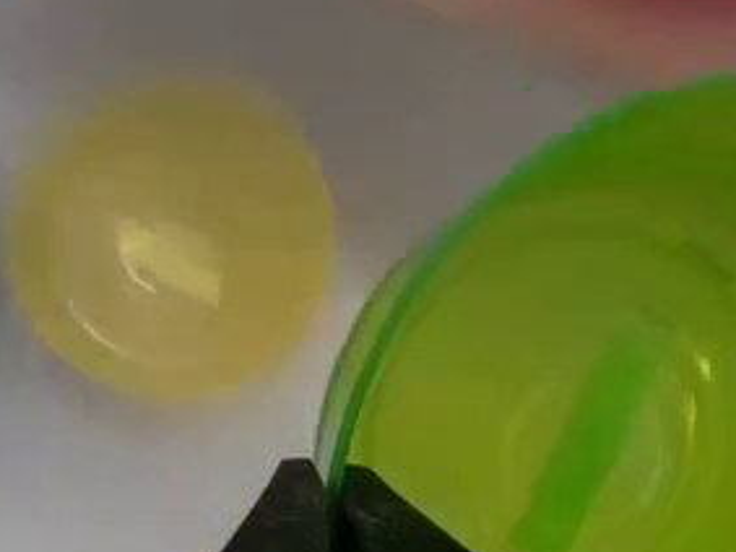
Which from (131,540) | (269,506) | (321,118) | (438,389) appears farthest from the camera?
(321,118)

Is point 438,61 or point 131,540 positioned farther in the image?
point 438,61

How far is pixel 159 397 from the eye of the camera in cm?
34.1

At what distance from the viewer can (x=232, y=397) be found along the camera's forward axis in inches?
13.41

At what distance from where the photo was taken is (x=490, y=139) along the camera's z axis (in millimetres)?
373

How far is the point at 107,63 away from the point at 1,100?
0.053 metres

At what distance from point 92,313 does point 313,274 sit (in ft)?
0.316

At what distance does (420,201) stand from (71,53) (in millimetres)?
177

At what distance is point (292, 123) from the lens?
1.234 ft

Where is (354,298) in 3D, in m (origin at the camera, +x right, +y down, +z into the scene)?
(-0.007, 0.010, 0.353)

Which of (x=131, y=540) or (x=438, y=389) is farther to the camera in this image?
(x=131, y=540)

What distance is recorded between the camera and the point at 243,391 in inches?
13.44

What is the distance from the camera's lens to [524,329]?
0.144 m

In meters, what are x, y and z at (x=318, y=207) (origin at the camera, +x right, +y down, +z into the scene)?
(-0.022, -0.029, 0.364)

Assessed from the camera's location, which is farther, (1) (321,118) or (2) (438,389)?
(1) (321,118)

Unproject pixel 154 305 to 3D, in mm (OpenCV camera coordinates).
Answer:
(-92, 13, 352)

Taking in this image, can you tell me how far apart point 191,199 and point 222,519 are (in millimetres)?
138

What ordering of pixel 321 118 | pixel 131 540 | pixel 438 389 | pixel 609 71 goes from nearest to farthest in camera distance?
1. pixel 438 389
2. pixel 609 71
3. pixel 131 540
4. pixel 321 118

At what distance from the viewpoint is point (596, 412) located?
14.8 cm

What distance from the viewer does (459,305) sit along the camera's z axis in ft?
0.455

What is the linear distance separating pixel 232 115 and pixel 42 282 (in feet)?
0.365

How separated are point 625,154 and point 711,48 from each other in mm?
102

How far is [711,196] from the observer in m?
0.143
